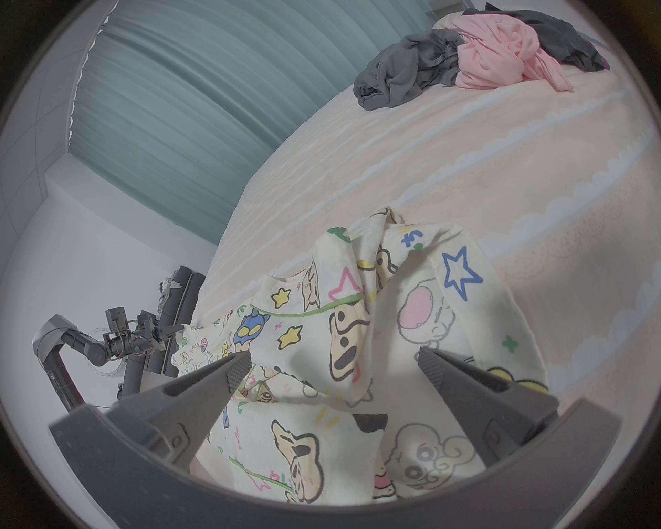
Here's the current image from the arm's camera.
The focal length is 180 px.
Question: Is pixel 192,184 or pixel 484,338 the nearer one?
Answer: pixel 484,338

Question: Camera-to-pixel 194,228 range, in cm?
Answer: 187.6 centimeters

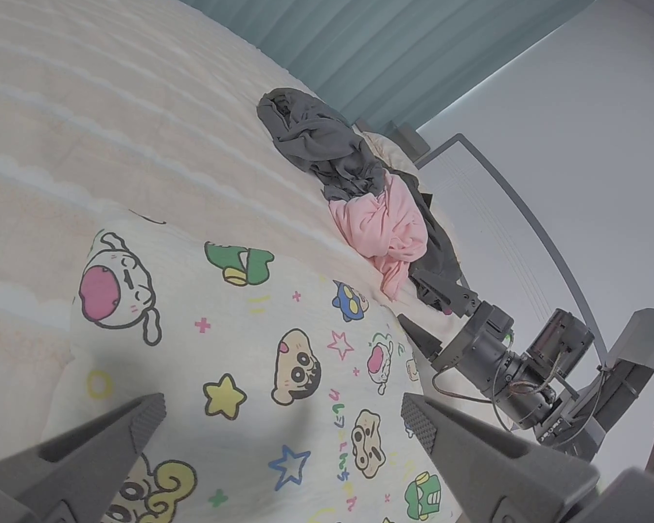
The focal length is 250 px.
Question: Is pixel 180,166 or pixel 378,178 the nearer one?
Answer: pixel 180,166

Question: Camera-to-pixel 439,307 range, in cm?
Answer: 54.8 centimeters

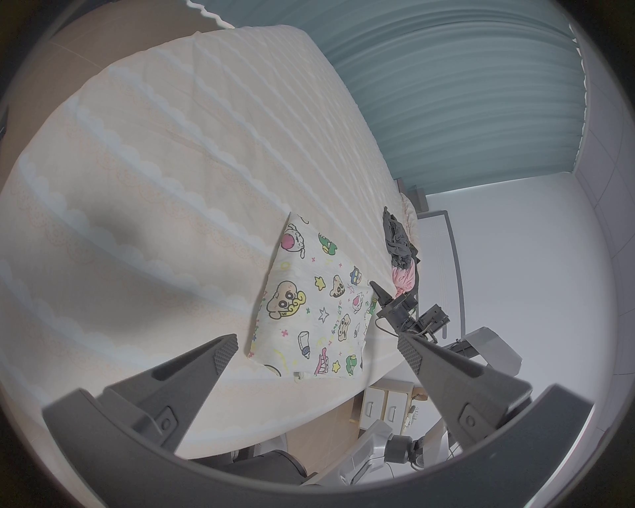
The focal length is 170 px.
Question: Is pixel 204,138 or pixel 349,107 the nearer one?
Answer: pixel 204,138

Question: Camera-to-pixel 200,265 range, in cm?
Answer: 15.0 centimeters

